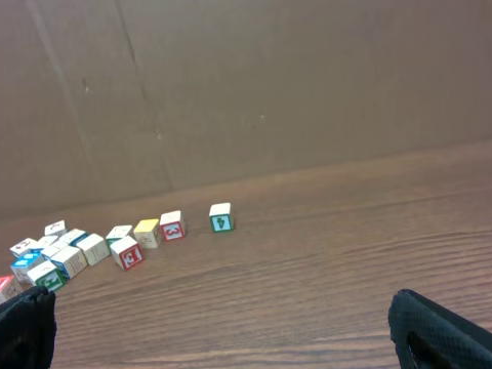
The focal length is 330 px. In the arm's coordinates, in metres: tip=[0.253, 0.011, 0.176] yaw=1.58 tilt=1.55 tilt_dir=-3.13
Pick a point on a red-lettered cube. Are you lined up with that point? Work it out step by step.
Red-lettered cube: at (2, 288)
Going straight down, the gripper lands: below the image
Error right in the image ≈ -0.323 m
Error up in the image ≈ 0.241 m
Image right, in the arm's axes = (cos(yaw), sin(yaw)) = (cos(1.58), sin(1.58)) = (-0.009, 1.000)
Image up, in the arm's axes = (-sin(yaw), cos(yaw)) = (-1.000, -0.009)
Move = error right * image right + error up * image up = -0.323 * (-0.009, 1.000) + 0.241 * (-1.000, -0.009) = (-0.238, -0.325) m
Target = tip + move = (0.253, 0.011) + (-0.238, -0.325) = (0.015, -0.314) m
Length of the move = sqrt((-0.238)^2 + (-0.325)^2) = 0.403 m
Lined up (within 0.02 m)? 0.403 >= 0.02, so no
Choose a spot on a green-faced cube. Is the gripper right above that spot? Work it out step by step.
Green-faced cube: at (220, 219)
Going straight down, the gripper lands: below the image
Error right in the image ≈ -0.051 m
Error up in the image ≈ 0.336 m
Image right, in the arm's axes = (cos(yaw), sin(yaw)) = (cos(1.58), sin(1.58)) = (-0.009, 1.000)
Image up, in the arm's axes = (-sin(yaw), cos(yaw)) = (-1.000, -0.009)
Move = error right * image right + error up * image up = -0.051 * (-0.009, 1.000) + 0.336 * (-1.000, -0.009) = (-0.336, -0.054) m
Target = tip + move = (0.253, 0.011) + (-0.336, -0.054) = (-0.083, -0.043) m
Length of the move = sqrt((-0.336)^2 + (-0.054)^2) = 0.340 m
Lined up (within 0.02 m)? 0.340 >= 0.02, so no
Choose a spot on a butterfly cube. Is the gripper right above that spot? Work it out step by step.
Butterfly cube: at (125, 247)
Going straight down, the gripper lands: below the image
Error right in the image ≈ -0.176 m
Error up in the image ≈ 0.288 m
Image right, in the arm's axes = (cos(yaw), sin(yaw)) = (cos(1.58), sin(1.58)) = (-0.009, 1.000)
Image up, in the arm's axes = (-sin(yaw), cos(yaw)) = (-1.000, -0.009)
Move = error right * image right + error up * image up = -0.176 * (-0.009, 1.000) + 0.288 * (-1.000, -0.009) = (-0.286, -0.179) m
Target = tip + move = (0.253, 0.011) + (-0.286, -0.179) = (-0.033, -0.168) m
Length of the move = sqrt((-0.286)^2 + (-0.179)^2) = 0.337 m
Lined up (within 0.02 m)? 0.337 >= 0.02, so no
